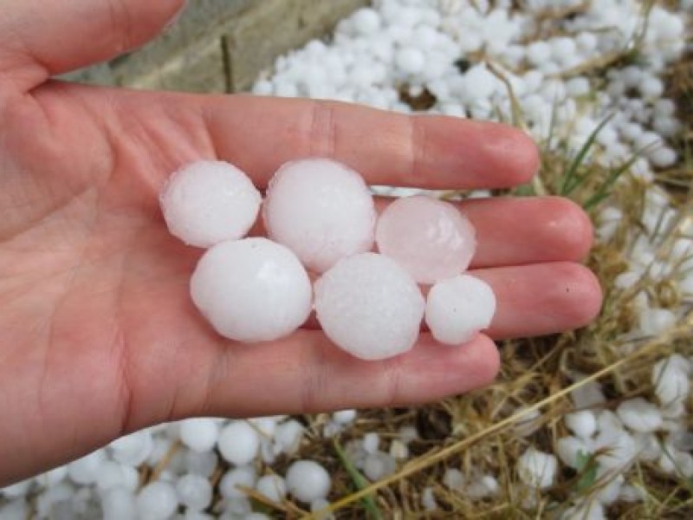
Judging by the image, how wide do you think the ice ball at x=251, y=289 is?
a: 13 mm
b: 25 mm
b
